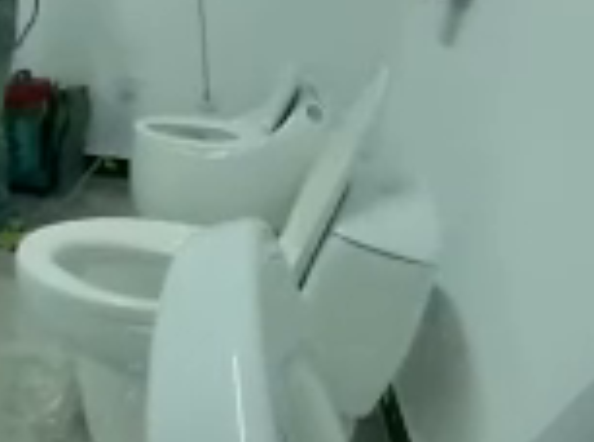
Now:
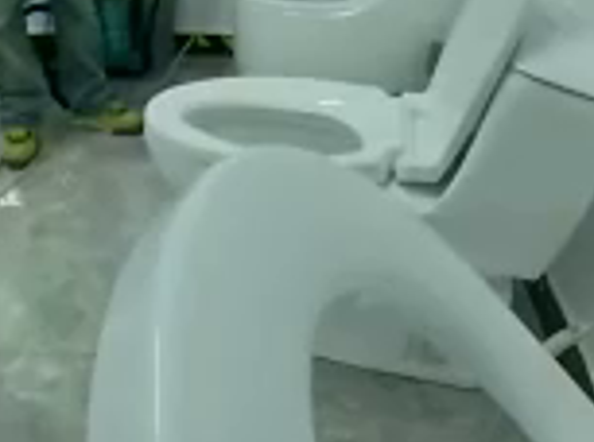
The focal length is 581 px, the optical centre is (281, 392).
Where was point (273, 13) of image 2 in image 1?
[161, 149]
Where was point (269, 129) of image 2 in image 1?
[130, 268]
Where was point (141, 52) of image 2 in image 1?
[49, 171]
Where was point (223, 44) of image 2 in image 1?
[125, 169]
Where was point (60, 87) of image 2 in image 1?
out of view
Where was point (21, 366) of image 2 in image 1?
out of view
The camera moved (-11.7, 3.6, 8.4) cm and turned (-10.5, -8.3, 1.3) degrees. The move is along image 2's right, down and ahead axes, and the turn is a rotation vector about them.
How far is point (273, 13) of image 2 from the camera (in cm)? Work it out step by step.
Same point in image 1: (161, 149)
Lens distortion: too large to triangulate
Estimated depth ≈ 148.7 cm
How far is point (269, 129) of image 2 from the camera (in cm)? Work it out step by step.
Same point in image 1: (130, 268)
Lens distortion: too large to triangulate
Estimated depth ≈ 101.9 cm
